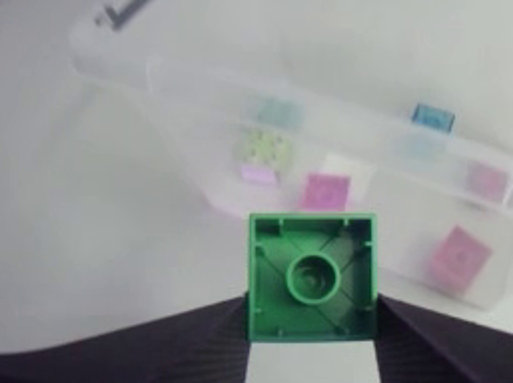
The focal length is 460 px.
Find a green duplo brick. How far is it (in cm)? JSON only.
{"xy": [312, 250], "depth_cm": 11.4}
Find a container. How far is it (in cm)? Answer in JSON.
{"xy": [402, 50], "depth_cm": 31.5}
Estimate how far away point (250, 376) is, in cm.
26.9
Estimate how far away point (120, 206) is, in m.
0.344
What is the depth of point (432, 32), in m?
0.291
